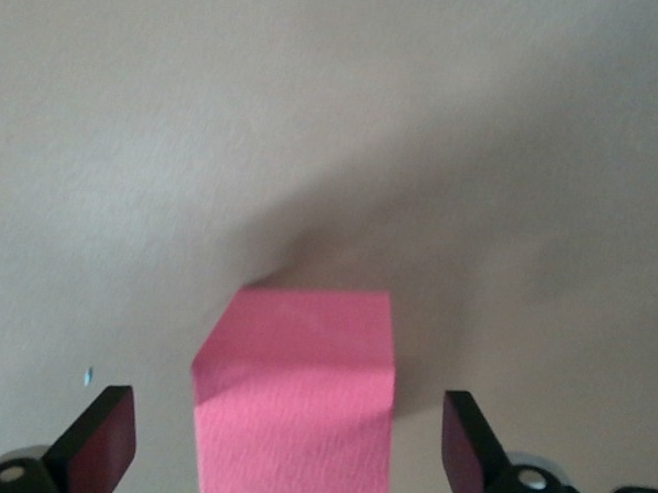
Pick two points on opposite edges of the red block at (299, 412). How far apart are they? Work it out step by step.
Physical size ≈ 5.9 cm
Endpoints: (194, 410), (392, 415)
Apparent size = √((392 − 194)² + (415 − 410)²) = 198 px
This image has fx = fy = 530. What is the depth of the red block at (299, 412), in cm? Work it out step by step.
Depth = focal length × physical size / apparent size = 530 × 5.9 / 198 = 15.8 cm
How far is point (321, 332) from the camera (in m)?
0.173
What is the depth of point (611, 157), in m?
0.186
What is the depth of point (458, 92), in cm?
18.5
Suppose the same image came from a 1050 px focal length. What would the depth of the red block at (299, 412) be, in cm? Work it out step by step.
Depth = focal length × physical size / apparent size = 1050 × 5.9 / 198 = 31.3 cm
